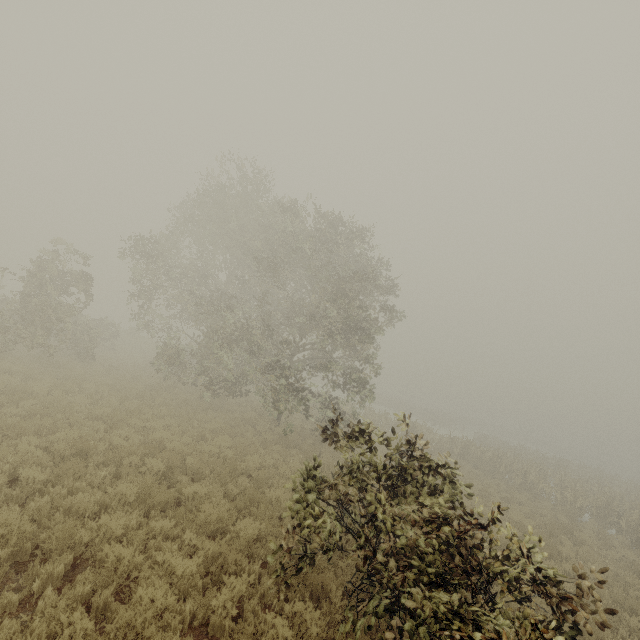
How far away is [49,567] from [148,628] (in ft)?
5.84

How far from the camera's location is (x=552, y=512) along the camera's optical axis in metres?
16.2

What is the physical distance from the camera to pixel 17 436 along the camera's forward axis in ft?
28.5

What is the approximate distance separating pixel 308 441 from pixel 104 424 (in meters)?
9.13

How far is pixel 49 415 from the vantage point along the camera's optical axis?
35.7 feet

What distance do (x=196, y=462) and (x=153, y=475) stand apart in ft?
3.76

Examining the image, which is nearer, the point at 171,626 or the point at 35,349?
the point at 171,626

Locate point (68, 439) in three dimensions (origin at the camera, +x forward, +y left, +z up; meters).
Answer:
(8.87, 6.97, -3.31)

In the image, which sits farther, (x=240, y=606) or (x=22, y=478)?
(x=22, y=478)

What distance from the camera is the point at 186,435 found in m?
12.4

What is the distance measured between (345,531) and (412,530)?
1695 mm

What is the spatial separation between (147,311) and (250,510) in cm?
1710

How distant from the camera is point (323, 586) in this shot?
583 centimetres

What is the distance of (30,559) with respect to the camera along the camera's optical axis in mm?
5320

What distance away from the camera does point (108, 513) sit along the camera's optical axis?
6.92m

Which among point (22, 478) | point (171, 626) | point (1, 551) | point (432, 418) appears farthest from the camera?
point (432, 418)

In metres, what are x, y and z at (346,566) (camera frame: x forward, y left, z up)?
(7.59, -0.63, -5.84)

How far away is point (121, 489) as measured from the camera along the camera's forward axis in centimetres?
708

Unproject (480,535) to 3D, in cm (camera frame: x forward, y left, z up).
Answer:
(456, -229, -307)

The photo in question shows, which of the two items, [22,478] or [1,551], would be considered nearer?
[1,551]

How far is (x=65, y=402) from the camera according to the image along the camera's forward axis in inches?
436

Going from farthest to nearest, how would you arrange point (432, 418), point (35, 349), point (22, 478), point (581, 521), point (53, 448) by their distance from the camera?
point (432, 418) > point (35, 349) > point (581, 521) > point (53, 448) > point (22, 478)

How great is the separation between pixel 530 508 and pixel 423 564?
1563 centimetres
